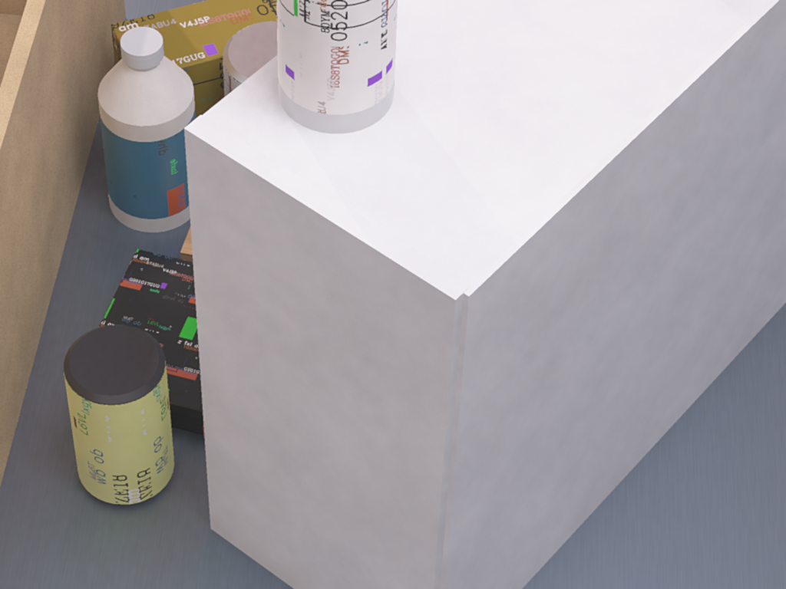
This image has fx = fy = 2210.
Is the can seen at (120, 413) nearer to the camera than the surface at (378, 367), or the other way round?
The surface at (378, 367)
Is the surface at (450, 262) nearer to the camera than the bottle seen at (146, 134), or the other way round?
The surface at (450, 262)
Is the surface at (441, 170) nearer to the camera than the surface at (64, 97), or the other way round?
The surface at (441, 170)
